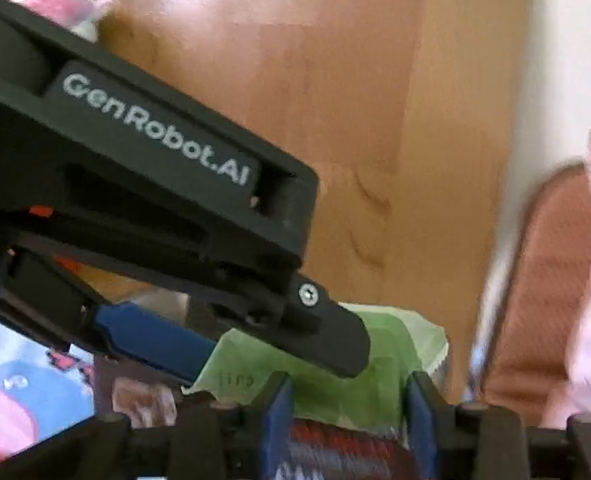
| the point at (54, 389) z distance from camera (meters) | 0.350 |
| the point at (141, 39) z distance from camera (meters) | 0.504 |
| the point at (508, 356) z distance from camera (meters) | 0.423 |
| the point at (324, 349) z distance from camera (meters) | 0.139 |
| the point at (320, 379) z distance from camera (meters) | 0.141 |
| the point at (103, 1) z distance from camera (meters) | 0.505 |
